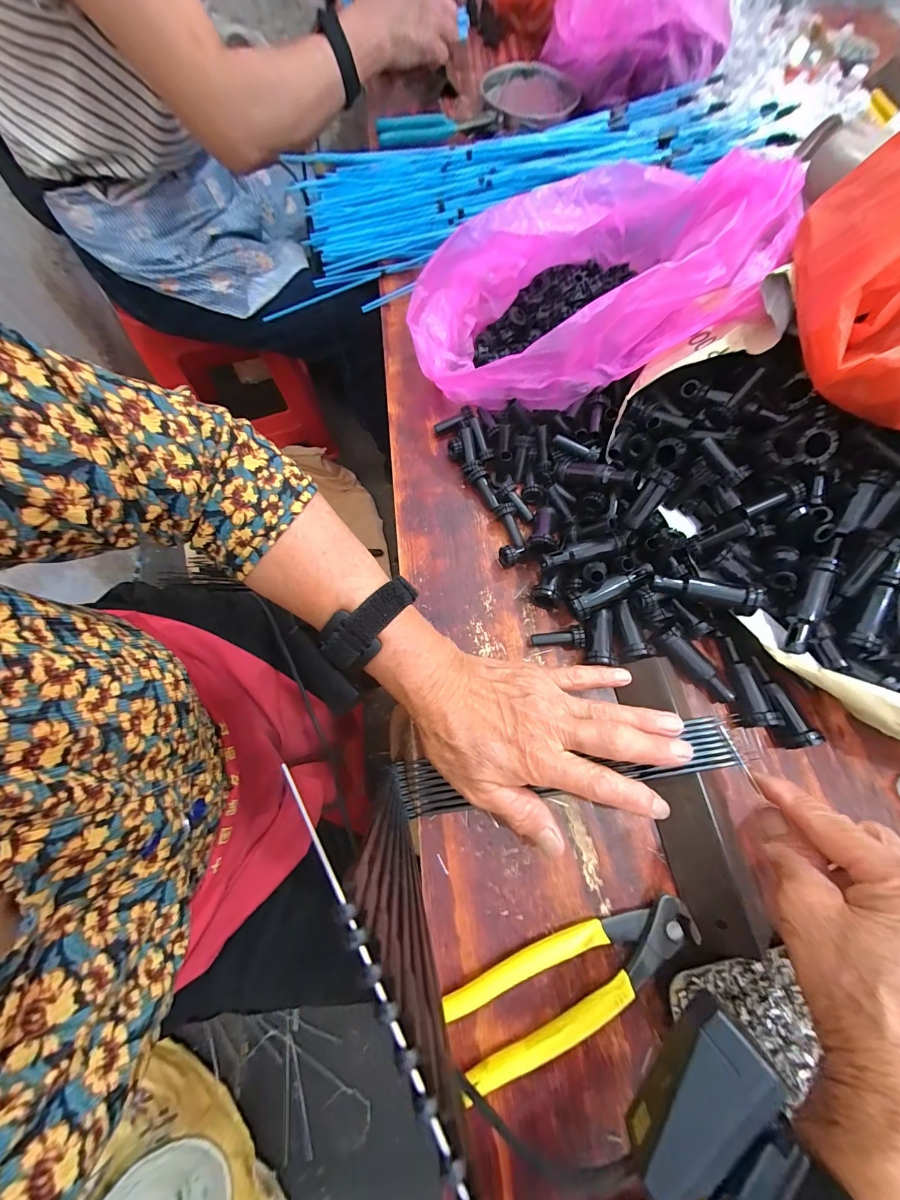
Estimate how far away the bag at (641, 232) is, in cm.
34.2
